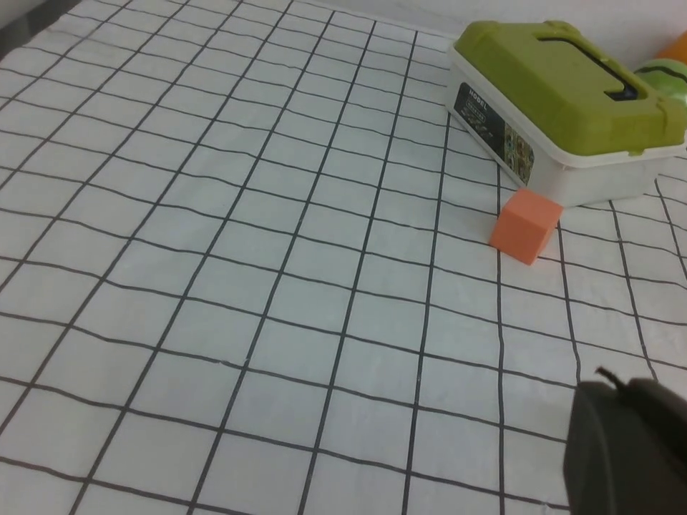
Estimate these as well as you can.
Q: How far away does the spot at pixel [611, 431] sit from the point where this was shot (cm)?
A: 9.5 cm.
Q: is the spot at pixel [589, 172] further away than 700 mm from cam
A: nope
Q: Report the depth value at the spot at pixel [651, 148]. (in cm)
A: Roughly 49.6 cm from the viewpoint.
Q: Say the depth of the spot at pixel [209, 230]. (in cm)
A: 43.7 cm, roughly.
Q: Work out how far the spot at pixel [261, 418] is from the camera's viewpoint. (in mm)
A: Roughly 334 mm from the viewpoint.
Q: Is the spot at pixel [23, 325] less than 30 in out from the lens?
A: yep
